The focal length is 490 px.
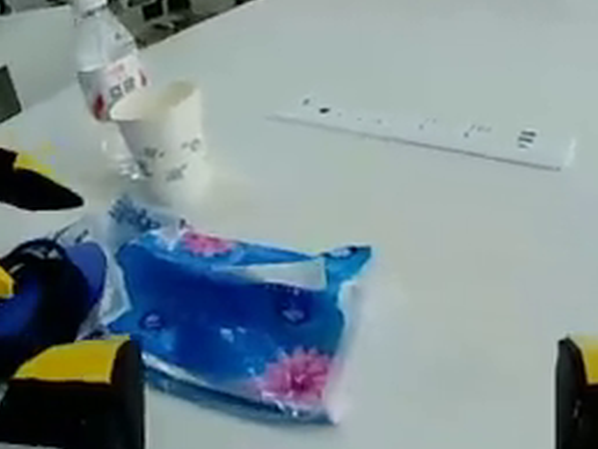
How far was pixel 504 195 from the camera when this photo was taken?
1.138 ft

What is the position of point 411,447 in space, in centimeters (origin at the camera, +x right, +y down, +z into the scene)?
(5.4, 11.7, 22.8)

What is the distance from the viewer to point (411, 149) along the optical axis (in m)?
0.43

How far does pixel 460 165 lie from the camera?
1.288ft

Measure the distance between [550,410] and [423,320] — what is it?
99mm

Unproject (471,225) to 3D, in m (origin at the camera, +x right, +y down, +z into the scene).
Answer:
(0.123, 0.004, 0.336)

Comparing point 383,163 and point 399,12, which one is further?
point 399,12

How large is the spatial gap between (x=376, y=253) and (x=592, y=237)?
0.496ft

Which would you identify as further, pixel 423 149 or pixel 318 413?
pixel 423 149

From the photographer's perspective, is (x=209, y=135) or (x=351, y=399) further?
(x=209, y=135)

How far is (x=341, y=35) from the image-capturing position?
2.435 feet

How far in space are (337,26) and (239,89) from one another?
0.771ft

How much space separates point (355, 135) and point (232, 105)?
232 millimetres

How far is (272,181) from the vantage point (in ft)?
1.53

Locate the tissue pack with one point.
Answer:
[239,315]

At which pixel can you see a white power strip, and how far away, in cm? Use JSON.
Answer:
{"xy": [425, 130], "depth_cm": 45.0}

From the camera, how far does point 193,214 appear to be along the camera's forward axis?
0.46 m

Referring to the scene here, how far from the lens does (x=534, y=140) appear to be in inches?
15.12

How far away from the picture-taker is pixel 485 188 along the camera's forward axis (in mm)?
360
